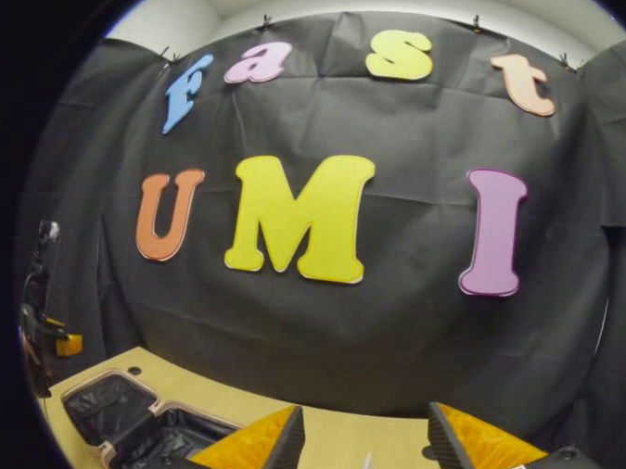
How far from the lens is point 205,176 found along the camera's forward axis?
819 mm

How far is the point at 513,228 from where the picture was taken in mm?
603

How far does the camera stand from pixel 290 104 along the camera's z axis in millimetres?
778

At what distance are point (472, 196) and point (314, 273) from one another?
42.4 cm

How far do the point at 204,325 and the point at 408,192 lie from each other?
66.4 centimetres

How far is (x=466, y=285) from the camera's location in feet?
2.007

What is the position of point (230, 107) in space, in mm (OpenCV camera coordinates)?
(-252, -437, 813)

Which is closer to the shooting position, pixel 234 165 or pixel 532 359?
pixel 532 359

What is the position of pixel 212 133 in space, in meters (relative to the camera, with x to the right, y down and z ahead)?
(-0.292, -0.341, 0.807)

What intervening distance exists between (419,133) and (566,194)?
42.7 centimetres

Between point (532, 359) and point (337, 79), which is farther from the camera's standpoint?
point (337, 79)

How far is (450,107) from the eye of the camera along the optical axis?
2.237ft

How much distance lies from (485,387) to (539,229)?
0.479 metres

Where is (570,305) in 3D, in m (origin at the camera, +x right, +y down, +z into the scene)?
(0.657, 0.165, 0.555)

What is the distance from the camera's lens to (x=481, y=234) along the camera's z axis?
618mm

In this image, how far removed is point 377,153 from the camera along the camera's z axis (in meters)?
0.707

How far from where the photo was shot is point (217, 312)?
0.768m

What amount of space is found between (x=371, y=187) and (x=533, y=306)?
0.513 metres

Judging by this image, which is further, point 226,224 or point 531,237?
point 226,224

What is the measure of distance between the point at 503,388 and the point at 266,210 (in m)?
0.796

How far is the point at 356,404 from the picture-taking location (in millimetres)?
666
